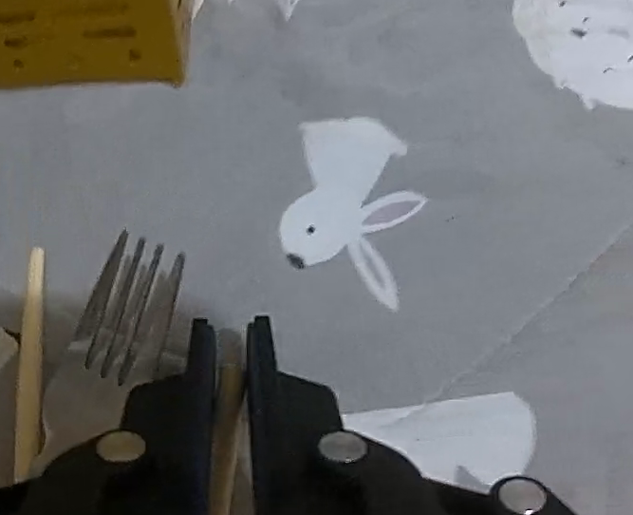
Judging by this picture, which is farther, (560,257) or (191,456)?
(560,257)

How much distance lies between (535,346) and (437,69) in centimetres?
10.4

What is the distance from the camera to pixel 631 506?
12.6 cm

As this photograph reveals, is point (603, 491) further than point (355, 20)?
No

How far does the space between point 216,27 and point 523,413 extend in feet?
0.559

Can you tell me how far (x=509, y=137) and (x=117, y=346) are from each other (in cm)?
13.7

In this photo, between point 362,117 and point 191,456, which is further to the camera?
point 362,117

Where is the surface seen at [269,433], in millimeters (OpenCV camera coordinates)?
(-6, 25, 81)

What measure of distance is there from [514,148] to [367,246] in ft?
0.207

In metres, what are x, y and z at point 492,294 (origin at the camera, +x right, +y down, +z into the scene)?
(0.049, 0.011, 0.157)

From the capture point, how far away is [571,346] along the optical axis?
0.149 m

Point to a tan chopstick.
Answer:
[216, 508]

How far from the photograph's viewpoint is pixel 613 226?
0.556 ft

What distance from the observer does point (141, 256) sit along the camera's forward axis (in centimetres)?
15.7

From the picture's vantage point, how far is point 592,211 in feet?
0.563

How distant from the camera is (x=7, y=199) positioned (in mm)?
165

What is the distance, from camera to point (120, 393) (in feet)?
0.451

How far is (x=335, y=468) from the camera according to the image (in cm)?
7.3

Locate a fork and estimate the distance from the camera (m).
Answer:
[131,309], 0.149 m
